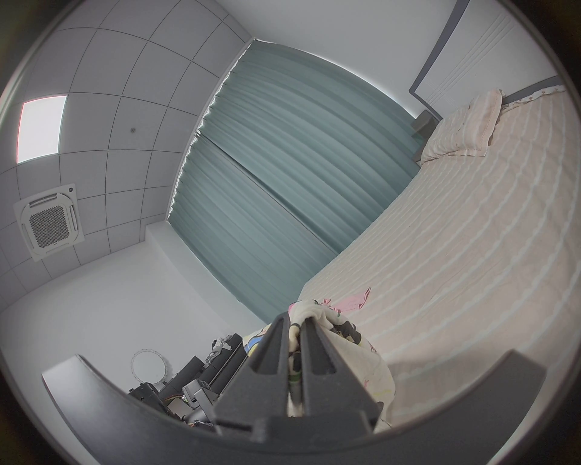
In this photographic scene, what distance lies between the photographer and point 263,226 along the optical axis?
187.1 centimetres

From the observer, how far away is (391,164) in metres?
1.251

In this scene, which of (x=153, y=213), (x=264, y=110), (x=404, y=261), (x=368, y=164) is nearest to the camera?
(x=404, y=261)

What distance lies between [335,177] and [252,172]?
3.032ft

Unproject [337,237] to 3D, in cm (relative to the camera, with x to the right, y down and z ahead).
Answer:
(50.2, 4.6, 160.0)

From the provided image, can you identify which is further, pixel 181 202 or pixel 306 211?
pixel 181 202

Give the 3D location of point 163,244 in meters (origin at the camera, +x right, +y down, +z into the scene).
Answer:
(-2.126, 0.190, 2.187)

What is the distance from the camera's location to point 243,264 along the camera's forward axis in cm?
215.2

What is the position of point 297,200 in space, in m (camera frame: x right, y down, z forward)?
(0.082, -0.343, 1.638)

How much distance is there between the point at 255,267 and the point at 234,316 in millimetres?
894

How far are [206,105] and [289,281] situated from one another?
2.653 meters

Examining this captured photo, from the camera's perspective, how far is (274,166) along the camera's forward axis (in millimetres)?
1615

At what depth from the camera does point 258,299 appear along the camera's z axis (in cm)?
226.5

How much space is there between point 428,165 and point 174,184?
128.09 inches

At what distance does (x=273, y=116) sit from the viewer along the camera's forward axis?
1.456 meters

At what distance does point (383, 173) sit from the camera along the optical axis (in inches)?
50.94

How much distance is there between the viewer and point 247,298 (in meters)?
2.329

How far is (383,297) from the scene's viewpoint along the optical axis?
47.6cm

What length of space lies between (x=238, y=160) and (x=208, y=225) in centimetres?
107.5

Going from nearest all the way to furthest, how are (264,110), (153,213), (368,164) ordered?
(368,164) < (264,110) < (153,213)

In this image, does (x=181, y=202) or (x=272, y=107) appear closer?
(x=272, y=107)

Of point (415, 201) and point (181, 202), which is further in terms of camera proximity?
point (181, 202)

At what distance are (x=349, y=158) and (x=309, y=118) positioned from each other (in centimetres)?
57.6
